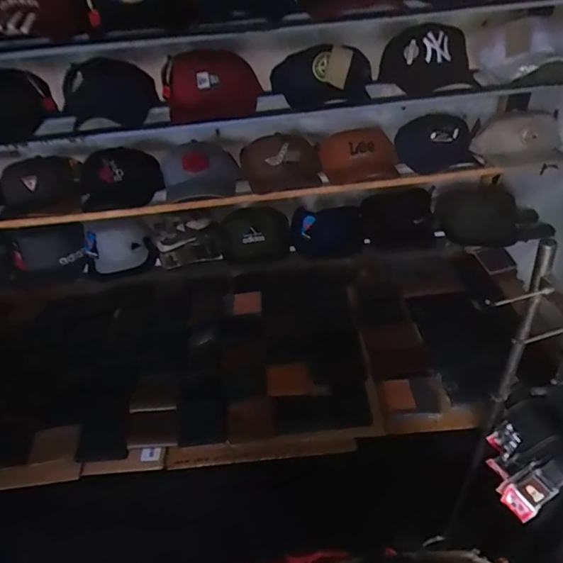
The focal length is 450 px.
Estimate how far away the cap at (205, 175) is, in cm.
112.1
